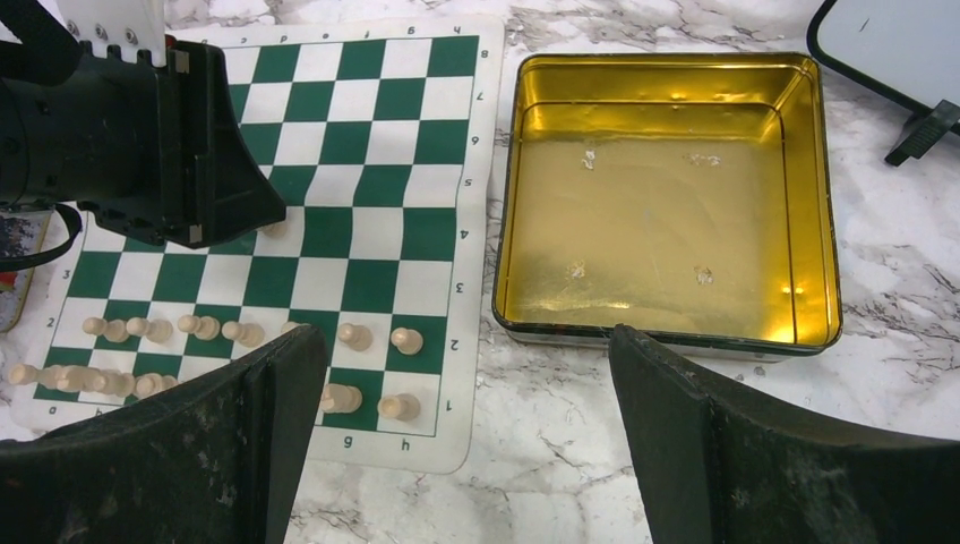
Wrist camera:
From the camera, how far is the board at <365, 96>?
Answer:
37.5 cm.
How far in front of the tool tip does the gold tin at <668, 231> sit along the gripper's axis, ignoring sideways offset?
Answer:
13.7 cm.
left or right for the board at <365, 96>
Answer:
Left.
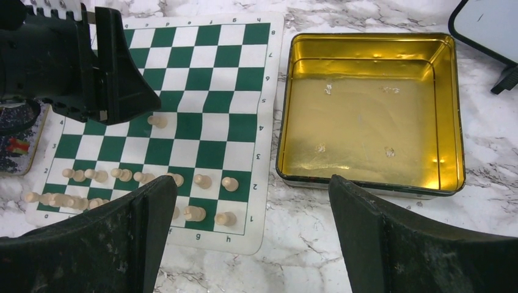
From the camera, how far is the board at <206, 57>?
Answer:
38.3 cm.
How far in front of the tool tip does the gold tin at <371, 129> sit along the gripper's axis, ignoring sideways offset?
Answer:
13.3 cm.
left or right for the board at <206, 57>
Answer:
Left.
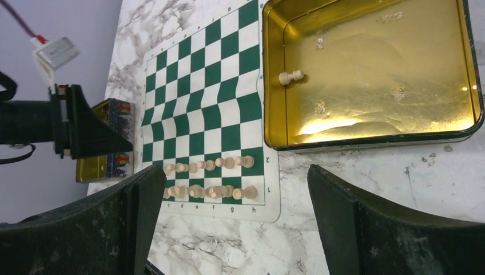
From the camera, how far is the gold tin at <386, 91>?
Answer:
23.8 cm.
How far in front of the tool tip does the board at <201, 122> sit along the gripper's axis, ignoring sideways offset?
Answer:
19.8 cm.
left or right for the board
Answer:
Left.
